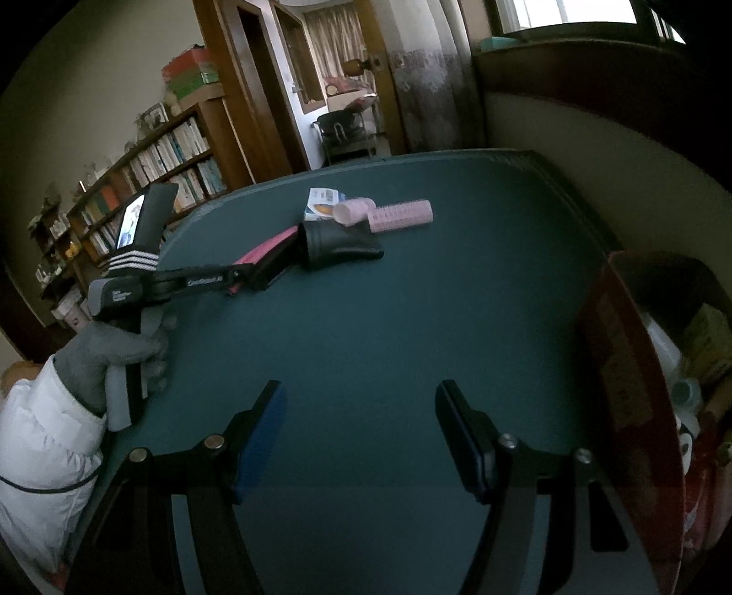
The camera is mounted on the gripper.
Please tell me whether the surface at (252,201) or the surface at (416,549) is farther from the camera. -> The surface at (252,201), it's more distant.
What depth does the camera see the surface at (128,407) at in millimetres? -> 178 mm.
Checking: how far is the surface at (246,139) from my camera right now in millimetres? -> The depth is 1177 mm.
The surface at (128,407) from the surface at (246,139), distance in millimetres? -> I get 1456 mm.
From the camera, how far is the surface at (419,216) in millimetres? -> Its depth is about 293 mm.
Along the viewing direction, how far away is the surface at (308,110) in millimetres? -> That's 2453 mm.
